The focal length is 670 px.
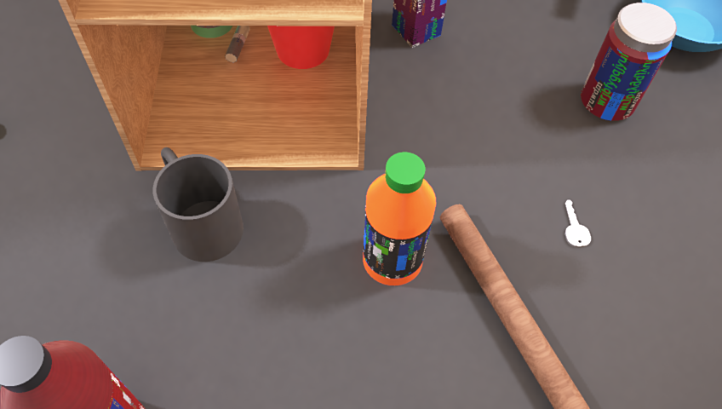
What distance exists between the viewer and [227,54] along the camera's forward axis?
29.40 inches

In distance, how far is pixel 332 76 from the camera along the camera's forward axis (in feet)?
2.458

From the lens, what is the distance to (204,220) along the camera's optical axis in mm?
570

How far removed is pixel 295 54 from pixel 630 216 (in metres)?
0.386

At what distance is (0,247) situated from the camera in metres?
0.633

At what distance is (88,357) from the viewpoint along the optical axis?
1.441ft

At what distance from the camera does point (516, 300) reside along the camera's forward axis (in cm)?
59.0

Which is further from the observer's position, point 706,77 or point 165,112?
point 706,77

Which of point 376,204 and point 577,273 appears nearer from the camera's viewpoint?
point 376,204

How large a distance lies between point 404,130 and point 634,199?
245mm

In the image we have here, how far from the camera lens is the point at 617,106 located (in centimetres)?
70.6

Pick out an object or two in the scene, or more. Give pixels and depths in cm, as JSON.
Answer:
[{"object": "bottle", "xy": [398, 221], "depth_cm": 53.0}, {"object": "battery", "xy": [237, 43], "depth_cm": 75.3}, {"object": "mug", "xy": [197, 196], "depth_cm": 65.0}, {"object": "key", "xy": [575, 230], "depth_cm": 65.4}]

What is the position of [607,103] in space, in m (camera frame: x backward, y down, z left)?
(-0.707, -0.106, -0.259)

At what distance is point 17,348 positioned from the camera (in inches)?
15.44

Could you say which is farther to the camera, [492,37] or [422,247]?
[492,37]

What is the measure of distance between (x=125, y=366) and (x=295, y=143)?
272 mm

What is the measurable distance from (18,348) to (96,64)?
0.260 meters

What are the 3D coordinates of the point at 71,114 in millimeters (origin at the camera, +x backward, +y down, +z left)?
(-719, -96, 310)
